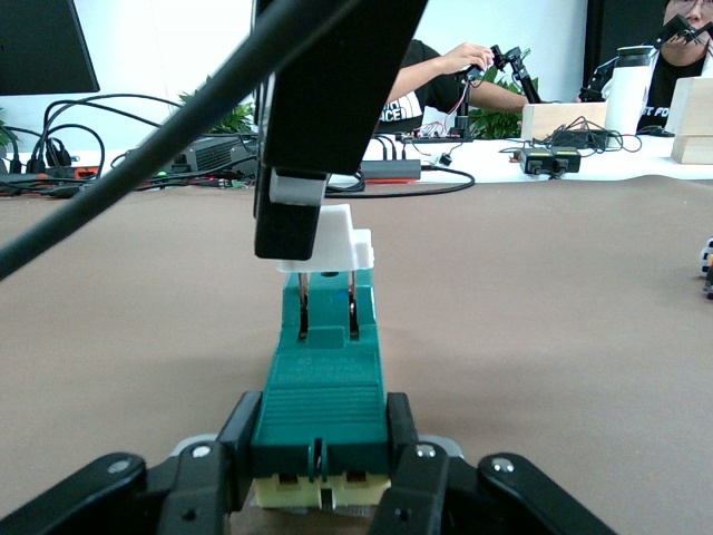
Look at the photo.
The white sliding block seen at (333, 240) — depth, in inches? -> Estimated at 7.3 inches.
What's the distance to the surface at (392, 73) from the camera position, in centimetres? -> Around 11.5 centimetres.
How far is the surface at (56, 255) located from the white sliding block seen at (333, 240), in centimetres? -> Just about 33.6 centimetres.
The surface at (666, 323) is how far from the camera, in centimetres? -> Looks like 24.7 centimetres.
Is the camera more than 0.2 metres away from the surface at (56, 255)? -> yes
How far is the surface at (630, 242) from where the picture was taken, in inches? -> About 14.8 inches from the camera.
